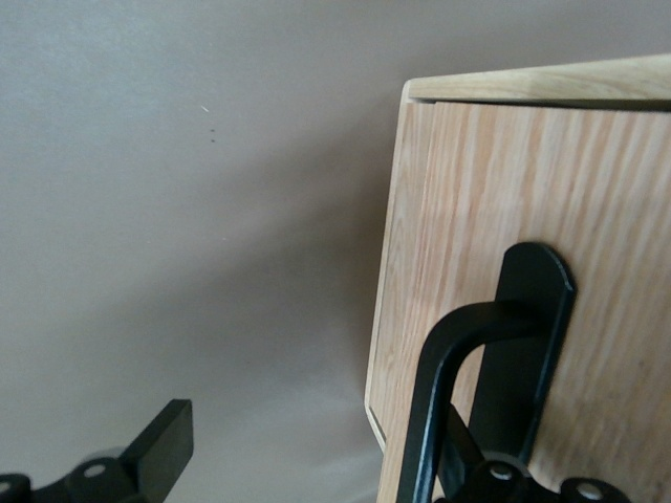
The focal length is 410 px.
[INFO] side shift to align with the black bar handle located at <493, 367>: right: 7.1 cm
